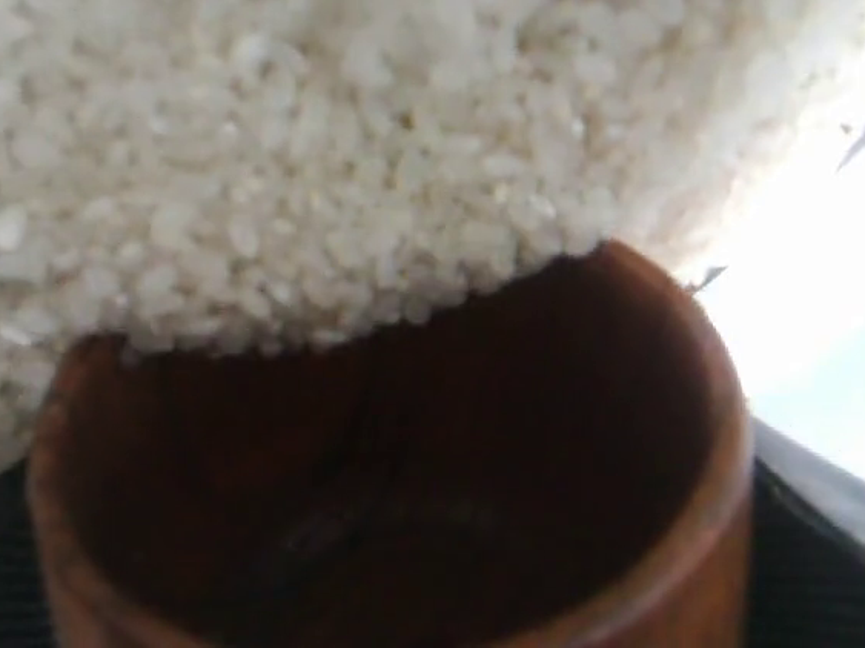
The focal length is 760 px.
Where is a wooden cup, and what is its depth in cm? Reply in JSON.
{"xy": [513, 472], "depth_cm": 11.7}
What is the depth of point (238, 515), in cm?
10.9
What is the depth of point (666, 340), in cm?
9.4
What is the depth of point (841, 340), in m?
0.386
